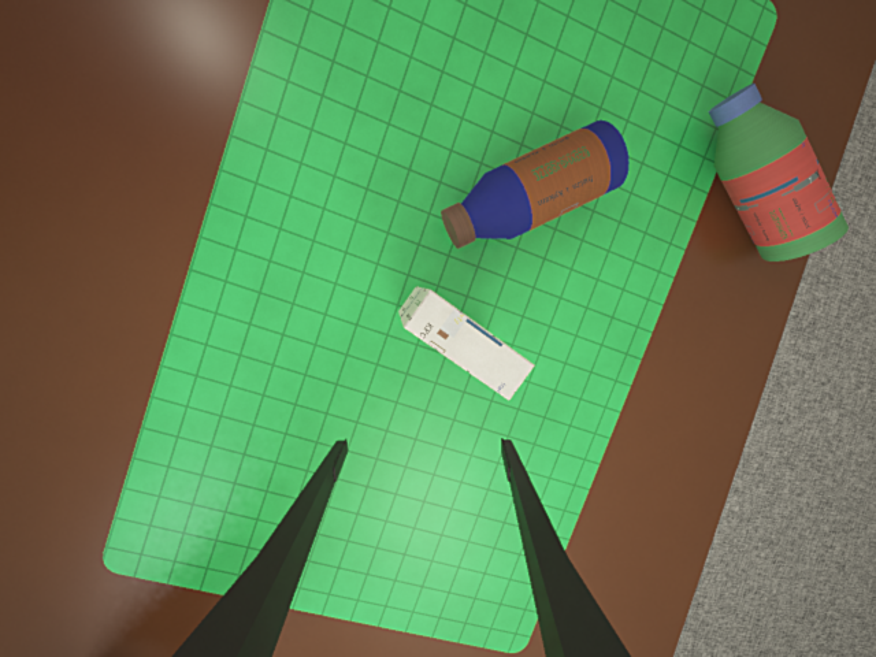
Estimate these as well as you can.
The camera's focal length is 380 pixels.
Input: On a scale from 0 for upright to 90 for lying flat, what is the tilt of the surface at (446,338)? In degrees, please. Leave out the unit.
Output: 90
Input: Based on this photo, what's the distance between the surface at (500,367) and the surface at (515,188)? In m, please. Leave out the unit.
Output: 0.12
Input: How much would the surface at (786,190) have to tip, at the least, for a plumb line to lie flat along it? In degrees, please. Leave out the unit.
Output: 54
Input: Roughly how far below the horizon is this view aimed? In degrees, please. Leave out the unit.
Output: 80
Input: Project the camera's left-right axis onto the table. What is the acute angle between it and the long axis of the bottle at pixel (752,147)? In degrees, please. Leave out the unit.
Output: 54
